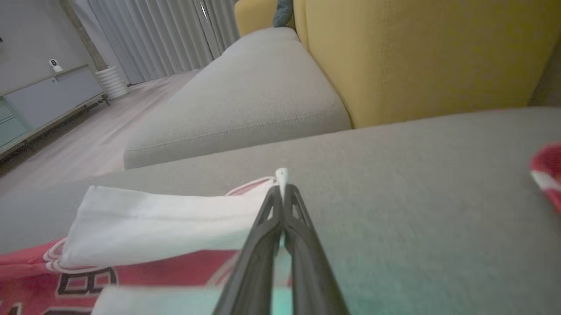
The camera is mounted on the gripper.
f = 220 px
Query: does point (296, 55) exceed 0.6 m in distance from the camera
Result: yes
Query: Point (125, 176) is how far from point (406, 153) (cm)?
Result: 37.9 cm
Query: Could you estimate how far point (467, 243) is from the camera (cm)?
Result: 13.4 cm
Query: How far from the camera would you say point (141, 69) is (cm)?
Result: 331.7 cm
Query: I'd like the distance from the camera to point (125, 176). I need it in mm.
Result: 321 mm
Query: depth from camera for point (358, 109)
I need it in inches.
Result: 18.1 in
